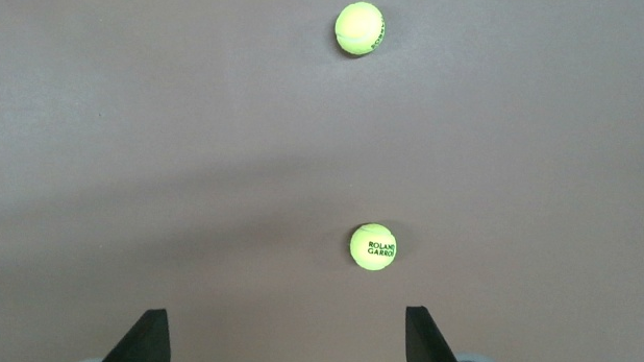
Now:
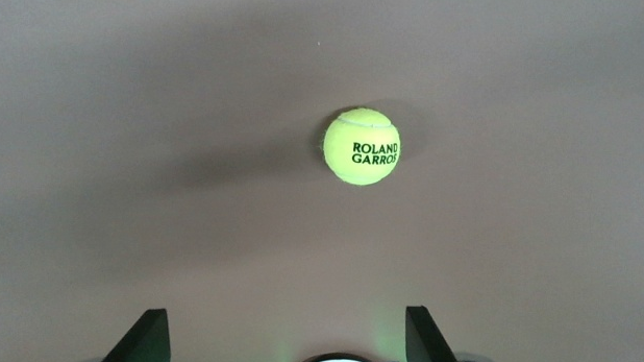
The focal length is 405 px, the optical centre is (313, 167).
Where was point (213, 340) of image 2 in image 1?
out of view
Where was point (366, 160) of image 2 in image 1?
[376, 252]
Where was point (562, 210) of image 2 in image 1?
[505, 304]
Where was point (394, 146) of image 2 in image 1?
[392, 246]
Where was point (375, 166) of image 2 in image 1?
[381, 256]
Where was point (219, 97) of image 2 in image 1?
[290, 211]
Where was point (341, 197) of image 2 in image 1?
[357, 283]
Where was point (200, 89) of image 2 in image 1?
[280, 205]
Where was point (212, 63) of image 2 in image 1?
[289, 191]
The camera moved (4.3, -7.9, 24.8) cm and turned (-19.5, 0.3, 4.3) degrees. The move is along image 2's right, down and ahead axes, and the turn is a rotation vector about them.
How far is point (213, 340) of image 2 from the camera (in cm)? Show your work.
In image 1: out of view, so can't triangulate
Depth ≈ 53.6 cm
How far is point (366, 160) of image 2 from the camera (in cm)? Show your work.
In image 1: (376, 252)
Lens distortion: small
With the camera's turn undone = (376, 252) rotated by (19.5, -0.3, -4.3) degrees = (374, 108)
Parallax in y = 108 − 160 = -52 px
Pixels from centre = 108 − 167 = -59 px
Depth = (focal length × move down − pixels from centre × move ahead) ÷ parallax = (405 × (-7.9) − (-59) × 24.8) ÷ (-52) = (-3199.5 − (-1463.2)) ÷ (-52) = -1736.3 ÷ (-52) = 33.4 cm
